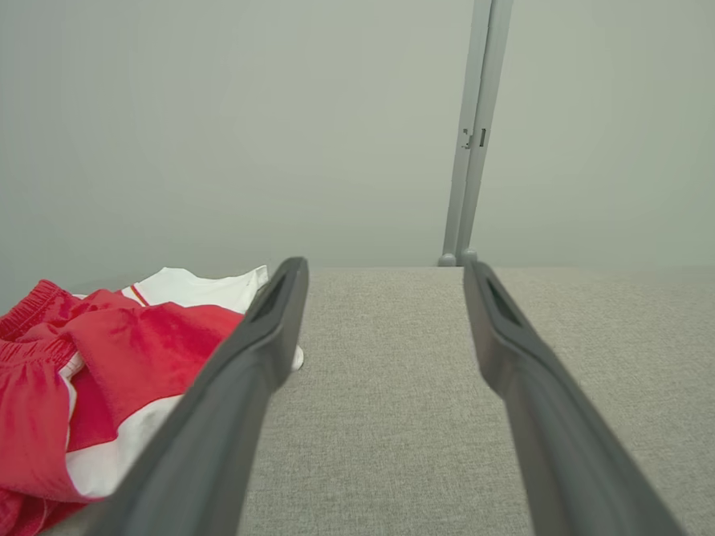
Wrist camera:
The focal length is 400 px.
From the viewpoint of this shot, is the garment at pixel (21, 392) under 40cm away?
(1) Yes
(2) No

1

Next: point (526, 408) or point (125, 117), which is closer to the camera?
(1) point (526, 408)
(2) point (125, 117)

1

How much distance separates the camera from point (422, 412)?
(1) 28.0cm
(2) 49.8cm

1

